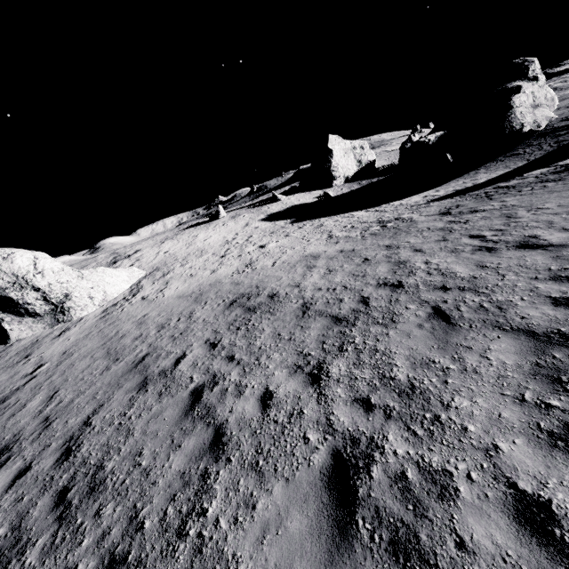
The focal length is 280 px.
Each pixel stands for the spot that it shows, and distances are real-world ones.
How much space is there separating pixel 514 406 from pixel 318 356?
3.53 metres

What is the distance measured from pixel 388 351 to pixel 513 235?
21.7 feet

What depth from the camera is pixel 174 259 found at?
2492cm

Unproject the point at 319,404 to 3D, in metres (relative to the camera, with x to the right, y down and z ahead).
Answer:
(0.63, 2.14, 5.09)

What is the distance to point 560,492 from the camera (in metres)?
2.79

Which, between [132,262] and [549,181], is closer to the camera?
[549,181]

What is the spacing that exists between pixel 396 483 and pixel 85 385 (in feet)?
32.6

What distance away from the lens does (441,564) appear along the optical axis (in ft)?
8.71

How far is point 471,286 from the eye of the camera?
6832 millimetres

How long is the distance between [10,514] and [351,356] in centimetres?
719

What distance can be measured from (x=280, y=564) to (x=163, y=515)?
209 centimetres

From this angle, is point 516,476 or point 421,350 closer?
point 516,476

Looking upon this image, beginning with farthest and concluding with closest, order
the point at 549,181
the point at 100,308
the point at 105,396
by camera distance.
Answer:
the point at 100,308 > the point at 549,181 > the point at 105,396

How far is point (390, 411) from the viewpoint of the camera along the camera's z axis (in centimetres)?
442

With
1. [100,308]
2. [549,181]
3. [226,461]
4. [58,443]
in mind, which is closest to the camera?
[226,461]

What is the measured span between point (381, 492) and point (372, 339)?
3293 mm

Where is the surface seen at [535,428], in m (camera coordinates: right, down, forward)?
(3.02, 1.73, 3.42)

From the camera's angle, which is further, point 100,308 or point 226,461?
point 100,308

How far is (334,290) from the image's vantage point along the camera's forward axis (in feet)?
31.9

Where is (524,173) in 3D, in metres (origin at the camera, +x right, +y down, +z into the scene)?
(16.17, -7.47, 19.20)

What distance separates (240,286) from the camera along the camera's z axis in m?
13.9

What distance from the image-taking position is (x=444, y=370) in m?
4.78

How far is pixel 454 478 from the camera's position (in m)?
3.26
